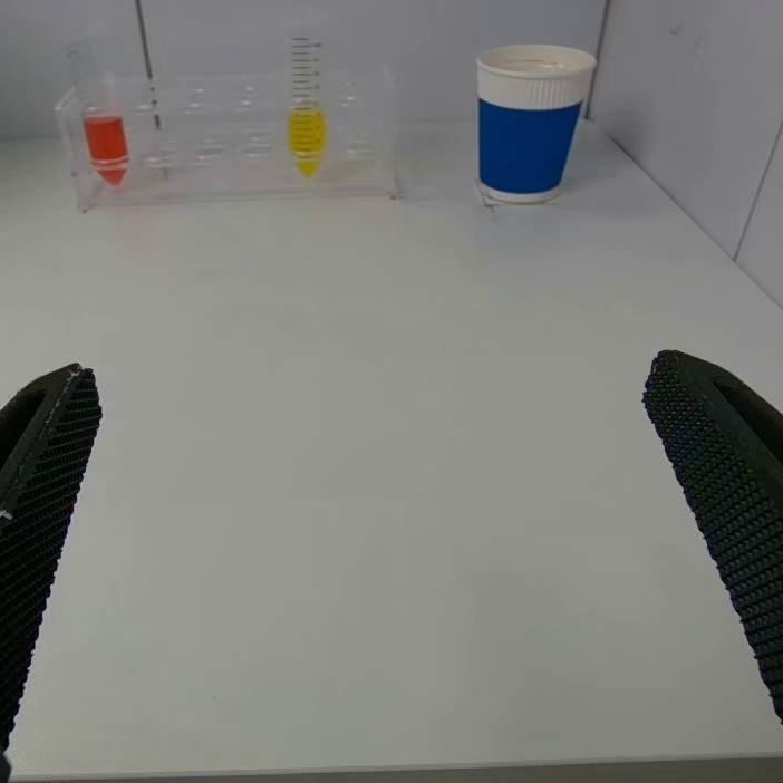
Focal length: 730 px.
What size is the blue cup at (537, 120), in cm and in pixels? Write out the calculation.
True size ≈ 10.8 cm
Endpoints: (537, 45), (537, 202)
Size in pixels = 202 - 45 = 157 px
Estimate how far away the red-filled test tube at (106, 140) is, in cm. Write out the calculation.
True size ≈ 4.9 cm
Endpoints: (101, 114), (115, 185)
Size in pixels = sqrt((115 - 101)^2 + (185 - 114)^2) = 72 px
Distance = focal length * true size / size in pixels = 730 * 4.9 / 72 = 49.7 cm
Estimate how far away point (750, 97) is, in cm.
41.9
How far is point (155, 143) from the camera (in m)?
0.54
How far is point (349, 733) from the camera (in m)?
0.22
